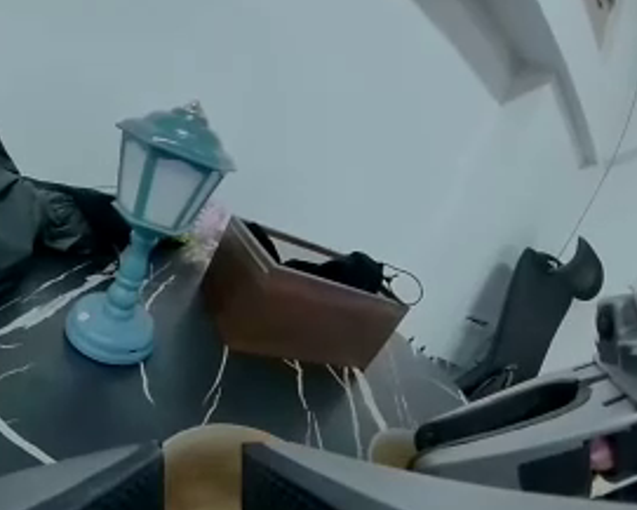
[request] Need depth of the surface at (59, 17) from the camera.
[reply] 13.8 inches
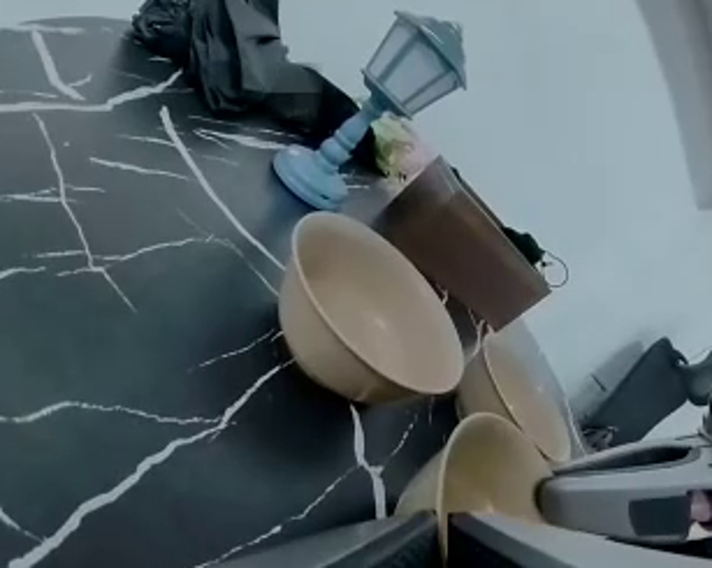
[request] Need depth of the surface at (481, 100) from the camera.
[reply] 24.4 inches
